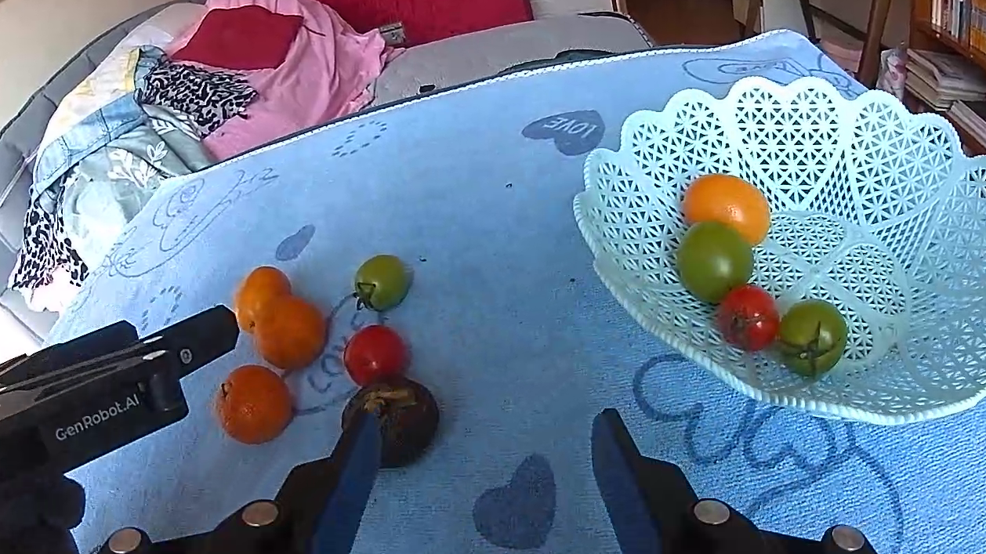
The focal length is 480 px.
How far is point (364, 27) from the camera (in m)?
2.654
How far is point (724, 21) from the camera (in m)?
2.681
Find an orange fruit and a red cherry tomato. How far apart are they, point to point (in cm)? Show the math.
Orange fruit: pixel (253, 407), depth ≈ 19.6 cm
Red cherry tomato: pixel (375, 353), depth ≈ 20.7 cm
Gap across the image ≈ 6.1 cm
Depth gap = 20.7 - 19.6 = 1.1 cm
Total distance = sqrt(gap across the image^2 + depth gap^2) = sqrt(6.1^2 + 1.1^2) = 6.2 cm
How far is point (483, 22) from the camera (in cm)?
259.3
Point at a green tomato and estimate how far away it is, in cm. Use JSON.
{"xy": [715, 258], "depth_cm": 17.9}
